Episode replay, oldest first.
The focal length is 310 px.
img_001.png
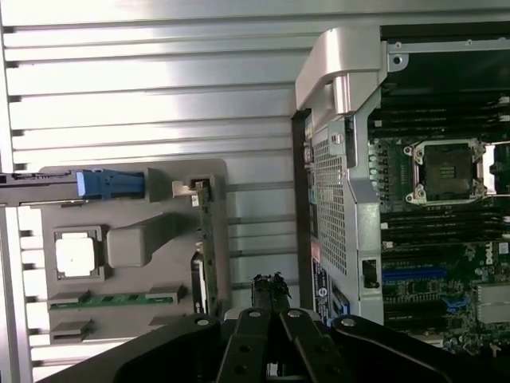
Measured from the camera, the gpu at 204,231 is 0.30 m away.
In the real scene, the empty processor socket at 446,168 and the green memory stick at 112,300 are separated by 0.42 m, point to point.
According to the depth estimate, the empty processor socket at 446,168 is 0.36 m from the camera.
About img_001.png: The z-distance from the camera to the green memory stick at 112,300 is 0.35 m.
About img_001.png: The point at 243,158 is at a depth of 0.38 m.
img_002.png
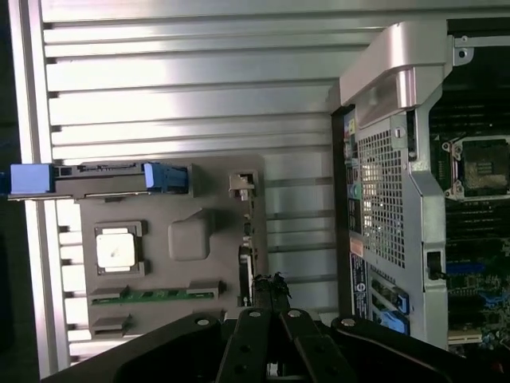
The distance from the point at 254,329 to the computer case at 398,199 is 0.19 m.
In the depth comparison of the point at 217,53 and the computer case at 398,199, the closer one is the computer case at 398,199.
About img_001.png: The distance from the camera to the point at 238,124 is 0.38 m.
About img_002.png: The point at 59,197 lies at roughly 0.22 m from the camera.
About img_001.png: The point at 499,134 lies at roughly 0.36 m from the camera.
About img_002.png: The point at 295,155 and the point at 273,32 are 0.15 m apart.
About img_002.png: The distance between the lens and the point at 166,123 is 0.37 m.
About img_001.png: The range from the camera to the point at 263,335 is 0.09 m.
